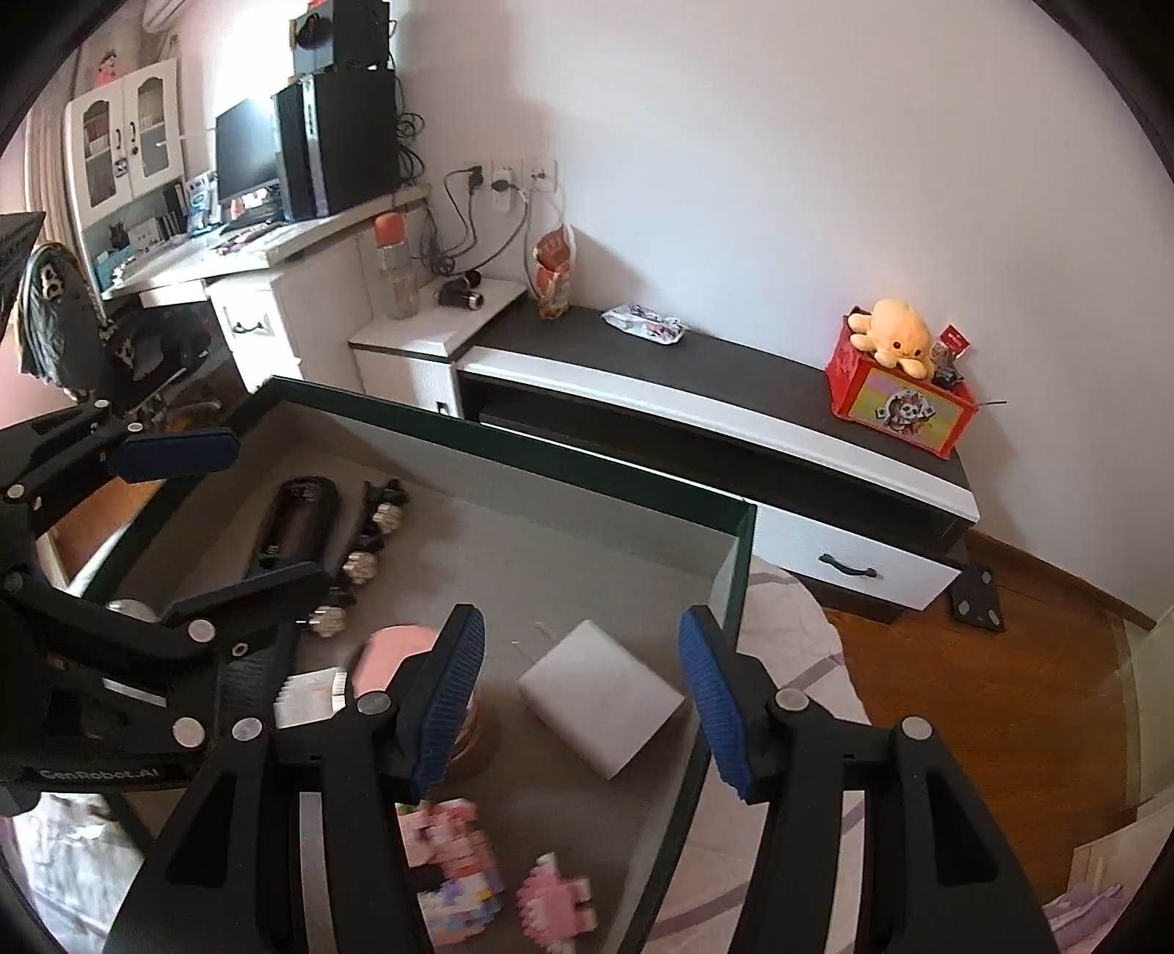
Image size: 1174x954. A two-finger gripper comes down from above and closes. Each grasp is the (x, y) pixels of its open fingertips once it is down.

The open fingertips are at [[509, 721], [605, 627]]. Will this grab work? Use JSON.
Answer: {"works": true}

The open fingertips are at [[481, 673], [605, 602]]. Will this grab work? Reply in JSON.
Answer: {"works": false, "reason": "slips"}

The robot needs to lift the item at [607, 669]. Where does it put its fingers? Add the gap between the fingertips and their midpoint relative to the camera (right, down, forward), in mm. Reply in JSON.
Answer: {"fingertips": [[548, 760], [643, 656]], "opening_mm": 58, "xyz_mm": [8, 78, 162]}

